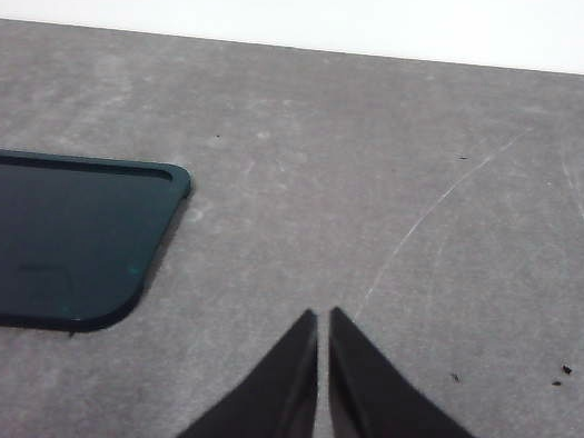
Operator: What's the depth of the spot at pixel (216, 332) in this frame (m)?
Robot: I'd say 0.269 metres.
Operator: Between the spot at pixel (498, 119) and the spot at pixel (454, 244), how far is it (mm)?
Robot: ~251 millimetres
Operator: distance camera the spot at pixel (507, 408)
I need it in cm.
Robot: The depth is 23.9 centimetres.
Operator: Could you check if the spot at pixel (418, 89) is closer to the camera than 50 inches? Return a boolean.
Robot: true
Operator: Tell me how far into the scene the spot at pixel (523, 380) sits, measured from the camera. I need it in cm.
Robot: Around 25.3 centimetres.
